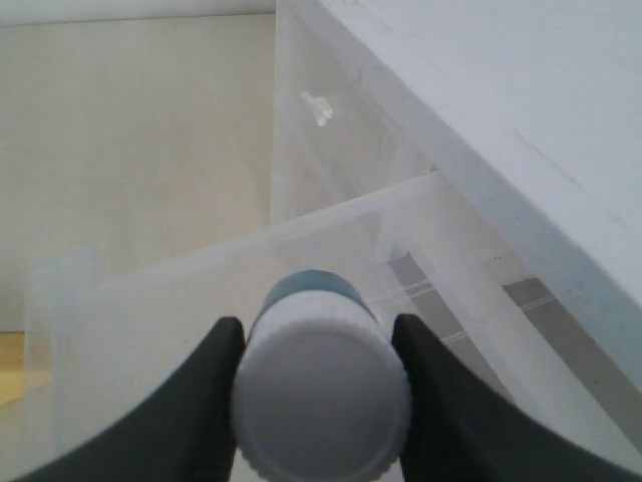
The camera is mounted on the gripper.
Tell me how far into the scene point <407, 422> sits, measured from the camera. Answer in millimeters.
81 mm
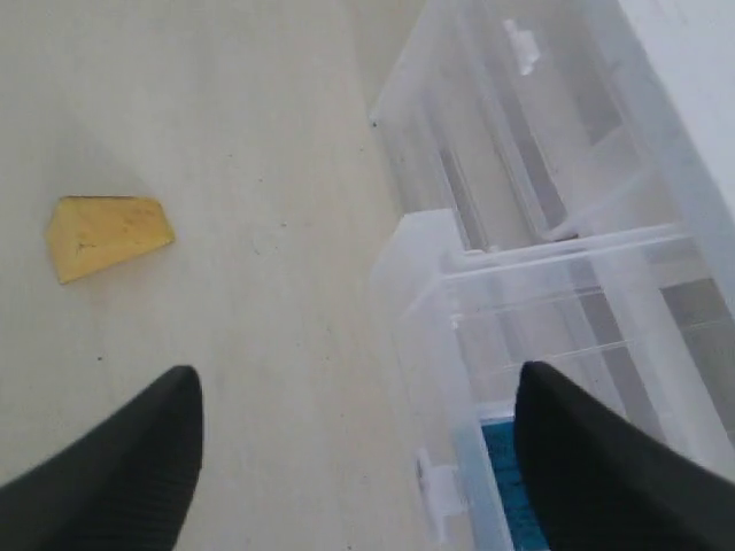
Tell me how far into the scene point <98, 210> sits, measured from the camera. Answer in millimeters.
340 mm
